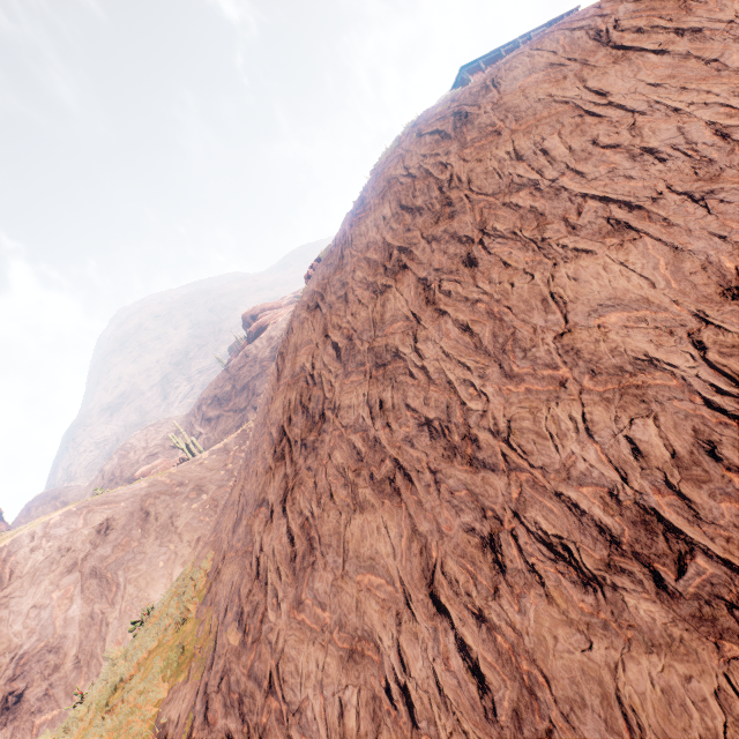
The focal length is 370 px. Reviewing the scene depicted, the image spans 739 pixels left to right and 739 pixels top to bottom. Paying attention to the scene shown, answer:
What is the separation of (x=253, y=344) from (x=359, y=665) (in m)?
52.8

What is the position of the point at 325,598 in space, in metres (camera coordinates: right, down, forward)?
(-0.61, 3.14, 5.05)

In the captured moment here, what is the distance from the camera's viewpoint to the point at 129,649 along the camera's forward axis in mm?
8758

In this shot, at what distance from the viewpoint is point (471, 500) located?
170 inches

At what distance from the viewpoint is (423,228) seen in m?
6.84

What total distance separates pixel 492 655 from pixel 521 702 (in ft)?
1.24

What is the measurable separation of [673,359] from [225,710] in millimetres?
7021

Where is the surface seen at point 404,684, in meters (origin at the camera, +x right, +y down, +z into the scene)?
(0.37, 3.33, 3.91)

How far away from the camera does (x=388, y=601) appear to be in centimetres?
445

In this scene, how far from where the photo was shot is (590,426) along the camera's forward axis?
385 cm

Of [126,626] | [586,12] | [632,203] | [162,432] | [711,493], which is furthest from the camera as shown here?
[162,432]

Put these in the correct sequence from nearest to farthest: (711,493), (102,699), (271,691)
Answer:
1. (711,493)
2. (271,691)
3. (102,699)

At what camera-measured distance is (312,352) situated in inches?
341

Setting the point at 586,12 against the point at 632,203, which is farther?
the point at 586,12

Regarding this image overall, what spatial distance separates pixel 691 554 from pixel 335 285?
7669 millimetres

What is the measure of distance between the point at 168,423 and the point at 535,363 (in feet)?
233

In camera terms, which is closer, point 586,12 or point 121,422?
point 586,12

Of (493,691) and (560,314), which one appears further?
(560,314)

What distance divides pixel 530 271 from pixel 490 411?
1.99 meters

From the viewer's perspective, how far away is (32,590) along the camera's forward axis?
18469mm

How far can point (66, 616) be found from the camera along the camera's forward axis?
57.6ft

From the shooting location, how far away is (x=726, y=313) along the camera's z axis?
11.6 ft

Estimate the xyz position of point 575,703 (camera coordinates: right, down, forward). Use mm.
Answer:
(1659, 2691, 2975)
